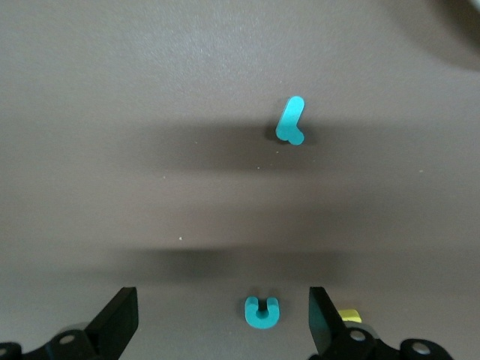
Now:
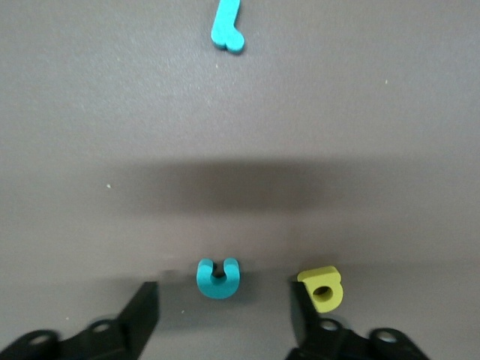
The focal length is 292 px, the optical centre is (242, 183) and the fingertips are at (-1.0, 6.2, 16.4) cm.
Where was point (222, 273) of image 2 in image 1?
[264, 308]
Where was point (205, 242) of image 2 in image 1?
[251, 283]
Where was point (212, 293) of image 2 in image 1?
[256, 323]
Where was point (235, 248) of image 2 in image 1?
[276, 291]
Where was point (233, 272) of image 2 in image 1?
[274, 309]
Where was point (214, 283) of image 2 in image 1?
[258, 316]
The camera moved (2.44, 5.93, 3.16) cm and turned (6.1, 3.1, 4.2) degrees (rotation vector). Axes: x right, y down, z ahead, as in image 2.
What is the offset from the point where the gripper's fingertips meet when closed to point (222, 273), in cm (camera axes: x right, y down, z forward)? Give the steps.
Same point in image 1: (264, 308)
Lens distortion: small
With the camera's turn undone = (264, 308) rotated by (-6.1, -3.1, -4.2) degrees = (260, 345)
Disparity in y = 345 - 273 = 72 px
Pixels from centre = 345 - 183 = 162 px
Depth = (focal length · move down - pixels from centre · move ahead) / disparity = (292 · 5.93 - 162 · 3.16) / 72 = (1731.56 - 511.92) / 72 = 1219.64 / 72 = 16.9 cm
Right of the camera = (x - centre x) · depth / focal length = (222 - 242) · 16.9 / 292 = -1.2 cm
Down from the camera = (y - centre y) · depth / focal length = (273 - 183) · 16.9 / 292 = 5.2 cm
Offset = (right, down, depth) - fingertips = (-1.2, 5.2, 16.9) - (-1.0, 6.2, 16.4) = (-0.2, -1.0, 0.5) cm
Would the fingertips close on that exact spot? maybe
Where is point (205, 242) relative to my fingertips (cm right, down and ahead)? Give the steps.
Same point in image 1: (251, 283)
Lens distortion: small
With the camera's turn undone = (251, 283) rotated by (-6.1, -3.1, -4.2) degrees = (244, 319)
Disparity in y = 319 - 242 = 77 px
Pixels from centre = 319 - 183 = 136 px
Depth = (focal length · move down - pixels from centre · move ahead) / disparity = (292 · 5.93 - 136 · 3.16) / 77 = (1731.56 - 429.76) / 77 = 1301.8 / 77 = 16.9 cm
Right of the camera = (x - centre x) · depth / focal length = (205 - 242) · 16.9 / 292 = -2.1 cm
Down from the camera = (y - centre y) · depth / focal length = (242 - 183) · 16.9 / 292 = 3.4 cm
Offset = (right, down, depth) - fingertips = (-2.1, 3.4, 16.9) - (-1.0, 6.2, 16.4) = (-1.1, -2.8, 0.5) cm
Would the fingertips close on that exact spot? no
